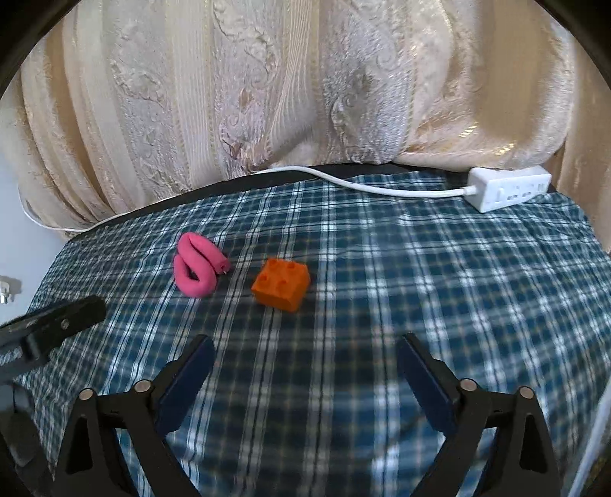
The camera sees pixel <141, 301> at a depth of one hundred ninety-nine millimetres.
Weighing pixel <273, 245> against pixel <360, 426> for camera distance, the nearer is pixel <360, 426>.
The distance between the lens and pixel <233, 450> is one hundred four millimetres.
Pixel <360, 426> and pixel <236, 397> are seventy-seven millimetres apart.
